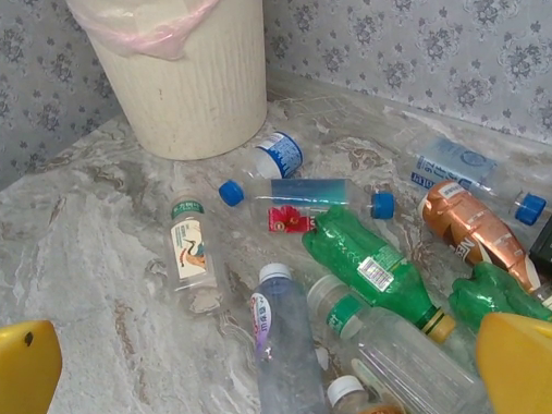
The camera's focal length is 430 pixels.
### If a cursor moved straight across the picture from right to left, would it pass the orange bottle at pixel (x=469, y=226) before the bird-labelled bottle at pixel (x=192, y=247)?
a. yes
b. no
a

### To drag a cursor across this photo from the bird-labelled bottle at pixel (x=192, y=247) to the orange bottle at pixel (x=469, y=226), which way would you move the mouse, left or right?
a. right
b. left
a

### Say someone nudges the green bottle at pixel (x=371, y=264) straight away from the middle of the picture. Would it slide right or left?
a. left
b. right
b

